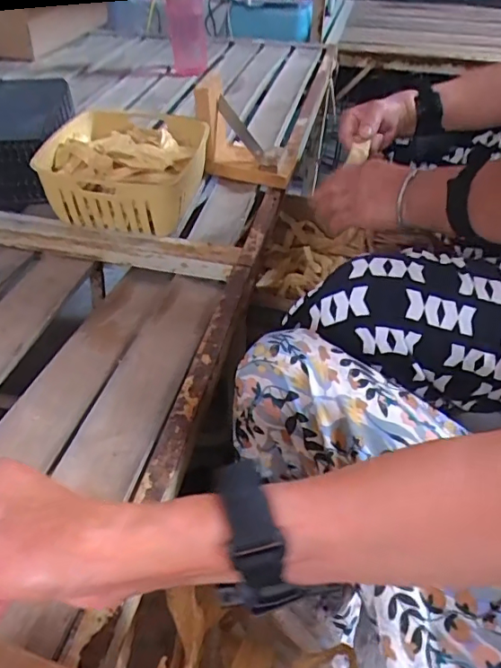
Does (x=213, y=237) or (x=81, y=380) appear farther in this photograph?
(x=213, y=237)

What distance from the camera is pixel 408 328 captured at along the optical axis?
43.8 cm

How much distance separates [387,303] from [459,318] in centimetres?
6.2

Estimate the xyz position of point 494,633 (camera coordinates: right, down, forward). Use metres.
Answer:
(0.140, 0.172, 0.303)

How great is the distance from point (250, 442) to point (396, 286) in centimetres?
17.8

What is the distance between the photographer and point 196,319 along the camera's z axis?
0.541m

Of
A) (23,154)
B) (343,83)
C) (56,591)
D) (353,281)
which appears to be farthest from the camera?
(343,83)

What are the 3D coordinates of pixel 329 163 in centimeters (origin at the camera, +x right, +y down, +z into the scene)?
(24.8, -53.1, 164.6)

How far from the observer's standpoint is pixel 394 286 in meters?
0.444

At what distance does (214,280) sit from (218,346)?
4.51 inches

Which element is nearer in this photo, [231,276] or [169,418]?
[169,418]

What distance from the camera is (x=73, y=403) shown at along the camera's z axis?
0.442 metres

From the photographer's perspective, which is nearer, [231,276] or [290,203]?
[231,276]

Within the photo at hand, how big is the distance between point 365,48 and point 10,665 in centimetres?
139.2

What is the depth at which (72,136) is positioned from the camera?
667 millimetres

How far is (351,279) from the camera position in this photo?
0.452 meters

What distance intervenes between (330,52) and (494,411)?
0.878 meters

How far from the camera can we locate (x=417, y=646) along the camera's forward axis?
300 millimetres

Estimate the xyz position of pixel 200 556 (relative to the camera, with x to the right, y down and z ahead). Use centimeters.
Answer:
(-2.2, 10.0, 23.7)

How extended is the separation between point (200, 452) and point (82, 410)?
423 mm

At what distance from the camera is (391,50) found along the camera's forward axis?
4.386ft

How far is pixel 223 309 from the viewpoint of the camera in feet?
1.773

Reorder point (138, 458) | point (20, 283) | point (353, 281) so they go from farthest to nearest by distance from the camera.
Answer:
point (20, 283)
point (353, 281)
point (138, 458)
